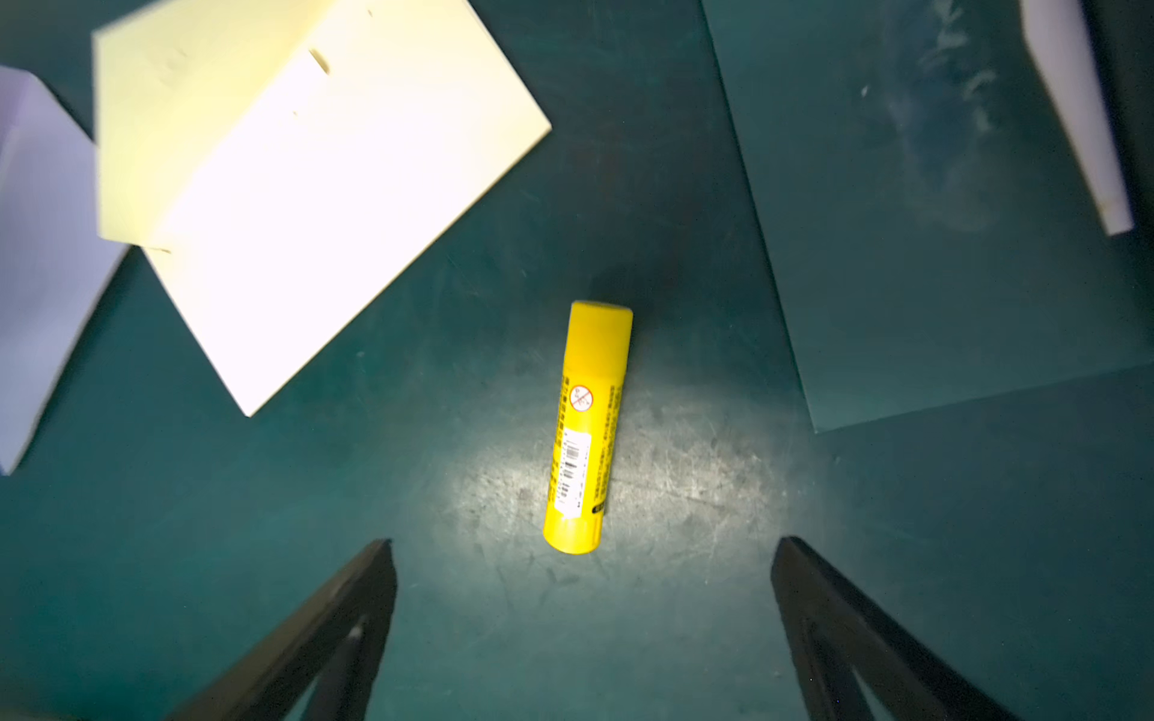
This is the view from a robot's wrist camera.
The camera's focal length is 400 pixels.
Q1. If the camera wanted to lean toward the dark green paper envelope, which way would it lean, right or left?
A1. right

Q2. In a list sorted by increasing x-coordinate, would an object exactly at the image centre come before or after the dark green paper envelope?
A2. before

